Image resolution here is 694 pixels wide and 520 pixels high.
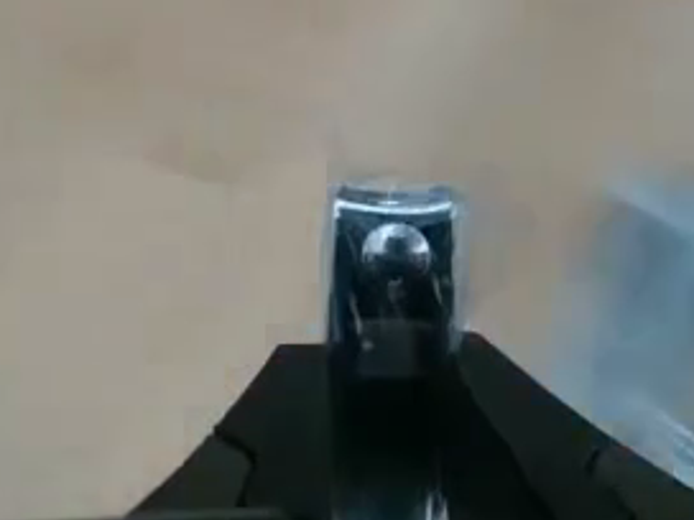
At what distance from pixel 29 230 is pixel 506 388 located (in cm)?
19.6

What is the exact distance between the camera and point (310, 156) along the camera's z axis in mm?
252

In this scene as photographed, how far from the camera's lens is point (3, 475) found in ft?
0.734

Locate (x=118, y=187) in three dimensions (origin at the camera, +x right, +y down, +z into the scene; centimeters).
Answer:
(-7.0, -2.3, 25.1)

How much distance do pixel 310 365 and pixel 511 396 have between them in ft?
0.075

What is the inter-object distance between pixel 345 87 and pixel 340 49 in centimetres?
1.4

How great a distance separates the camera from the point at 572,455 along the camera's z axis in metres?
0.074

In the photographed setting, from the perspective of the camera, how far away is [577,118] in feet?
0.834

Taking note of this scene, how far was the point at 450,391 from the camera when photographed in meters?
0.090

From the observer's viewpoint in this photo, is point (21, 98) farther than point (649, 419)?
Yes

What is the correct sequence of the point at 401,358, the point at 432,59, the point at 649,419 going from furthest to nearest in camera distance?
the point at 432,59
the point at 649,419
the point at 401,358

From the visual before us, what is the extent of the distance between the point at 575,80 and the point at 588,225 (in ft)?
0.160

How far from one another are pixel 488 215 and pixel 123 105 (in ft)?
0.393

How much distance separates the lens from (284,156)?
0.828 ft

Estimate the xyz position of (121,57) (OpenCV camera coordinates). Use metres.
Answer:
(-0.075, -0.067, 0.267)

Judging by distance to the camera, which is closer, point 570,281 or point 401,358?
point 401,358

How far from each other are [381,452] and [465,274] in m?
0.147

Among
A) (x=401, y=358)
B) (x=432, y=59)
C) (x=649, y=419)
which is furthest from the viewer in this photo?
(x=432, y=59)

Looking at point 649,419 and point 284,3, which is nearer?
point 649,419

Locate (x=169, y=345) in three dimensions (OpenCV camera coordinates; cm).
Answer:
(-5.1, 2.4, 23.4)

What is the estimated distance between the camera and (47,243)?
0.246 metres

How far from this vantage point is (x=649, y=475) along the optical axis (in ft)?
0.231

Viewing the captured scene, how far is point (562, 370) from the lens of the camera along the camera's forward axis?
0.229 meters
